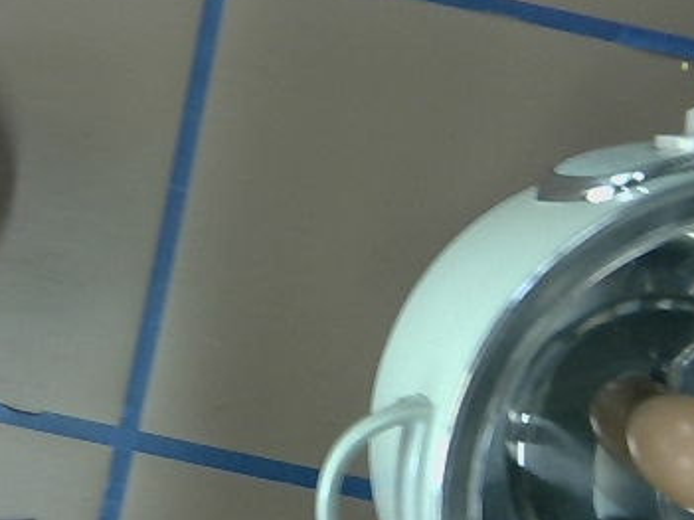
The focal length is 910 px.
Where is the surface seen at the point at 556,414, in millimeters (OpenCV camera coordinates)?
(89, 66, 411)

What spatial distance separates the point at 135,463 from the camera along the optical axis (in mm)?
431

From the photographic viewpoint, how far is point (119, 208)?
422 mm

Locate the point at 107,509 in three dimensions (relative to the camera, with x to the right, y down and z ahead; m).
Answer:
(-0.113, 0.118, 0.431)

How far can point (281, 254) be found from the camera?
1.421 ft

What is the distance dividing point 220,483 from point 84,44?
0.217m

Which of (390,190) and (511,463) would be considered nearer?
(511,463)

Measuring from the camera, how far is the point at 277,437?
439 mm

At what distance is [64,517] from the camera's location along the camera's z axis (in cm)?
42.8

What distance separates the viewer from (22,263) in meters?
0.418

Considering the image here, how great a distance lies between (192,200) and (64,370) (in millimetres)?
101

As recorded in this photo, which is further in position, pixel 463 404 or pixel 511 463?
pixel 511 463

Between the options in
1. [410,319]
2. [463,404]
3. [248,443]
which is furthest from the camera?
[248,443]

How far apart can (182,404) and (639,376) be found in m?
0.204

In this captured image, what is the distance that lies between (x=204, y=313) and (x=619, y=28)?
239 mm

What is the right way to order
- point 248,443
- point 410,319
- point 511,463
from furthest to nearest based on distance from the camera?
point 248,443 > point 511,463 > point 410,319

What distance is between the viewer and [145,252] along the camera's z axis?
0.425 meters

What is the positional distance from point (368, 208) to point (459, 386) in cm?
15.2

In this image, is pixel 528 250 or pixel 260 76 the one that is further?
pixel 260 76

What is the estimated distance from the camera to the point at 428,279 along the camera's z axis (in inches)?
14.55

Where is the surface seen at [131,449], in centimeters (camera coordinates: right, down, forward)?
(-10.2, 9.0, 43.0)

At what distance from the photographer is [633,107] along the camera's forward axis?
0.450 meters

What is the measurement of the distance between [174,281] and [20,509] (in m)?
0.130
